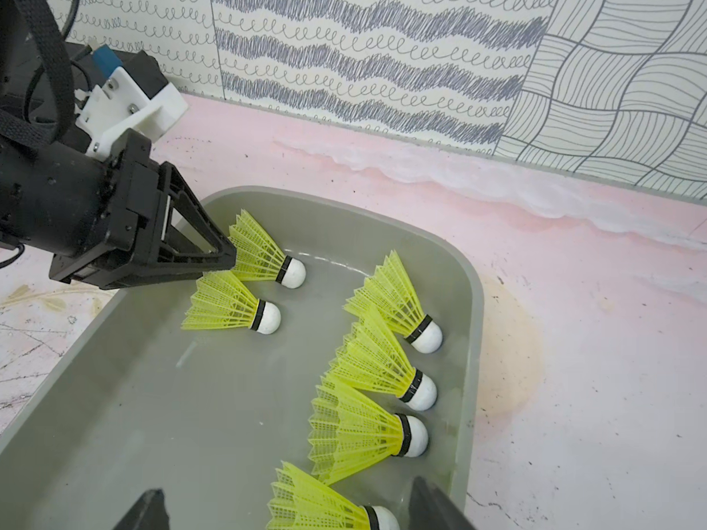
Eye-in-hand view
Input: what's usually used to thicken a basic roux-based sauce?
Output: Flour cooked in fat
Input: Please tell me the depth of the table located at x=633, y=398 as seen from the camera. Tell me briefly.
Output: 0.340 m from the camera.
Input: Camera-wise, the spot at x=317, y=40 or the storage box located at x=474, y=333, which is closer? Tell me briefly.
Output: the storage box located at x=474, y=333
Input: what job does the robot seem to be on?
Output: It looks like a robot arm is picking up or placing shuttlecocks in a tray.
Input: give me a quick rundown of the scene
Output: A grey tray holding several yellow shuttlecocks with white tips sits on a pinkish, marbled surface. A black robot gripper reaches in from the left, right by two of the shuttlecocks. Behind it is a light panel with dark scribble and line patterns.
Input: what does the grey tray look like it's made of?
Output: Smooth plastic
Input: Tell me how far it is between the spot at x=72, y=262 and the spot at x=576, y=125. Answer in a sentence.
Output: It comes to 0.551 m.
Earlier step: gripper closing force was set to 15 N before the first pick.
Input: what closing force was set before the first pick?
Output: The gripper closing force was set to 15 N.
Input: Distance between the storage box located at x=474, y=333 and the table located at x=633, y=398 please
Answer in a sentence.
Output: My estimate is 0.156 m.
